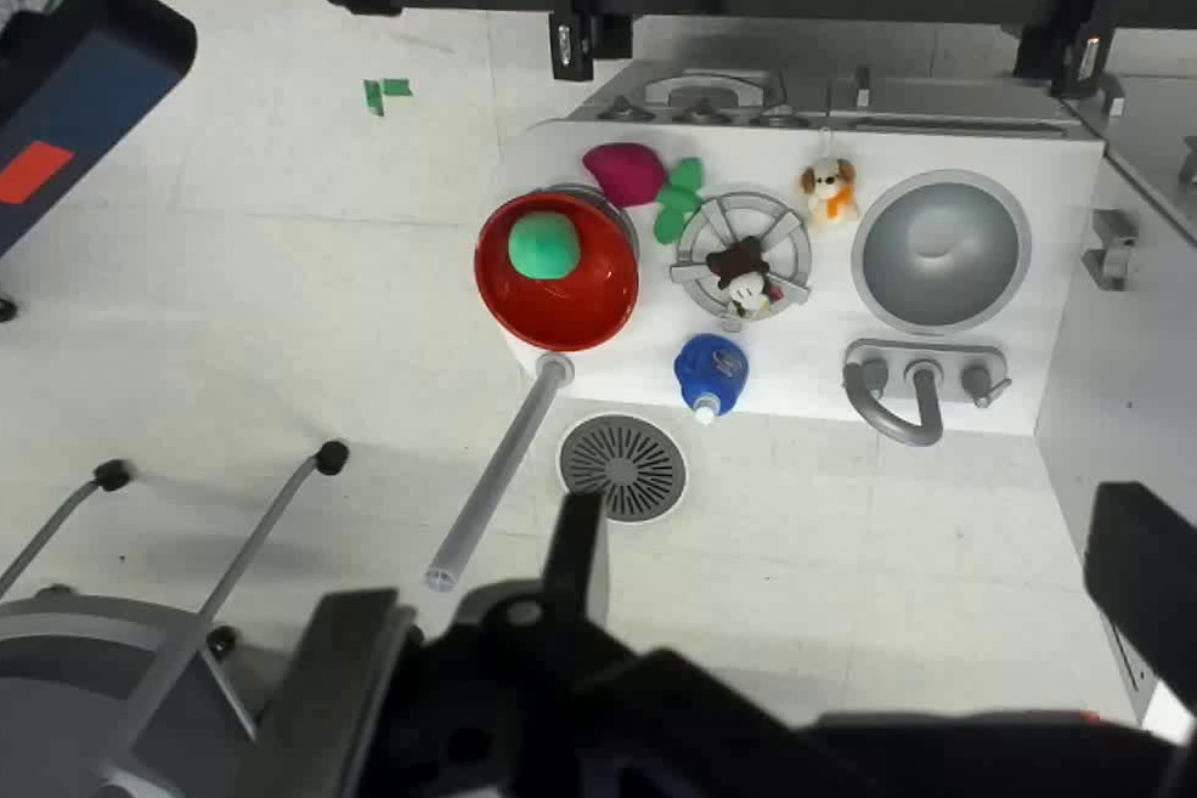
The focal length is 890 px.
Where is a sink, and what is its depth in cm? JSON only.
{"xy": [941, 258], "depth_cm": 86.5}
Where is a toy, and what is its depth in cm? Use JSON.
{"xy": [739, 261], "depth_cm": 86.4}
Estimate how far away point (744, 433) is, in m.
1.482
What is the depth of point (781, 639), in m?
1.715
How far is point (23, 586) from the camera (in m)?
2.093
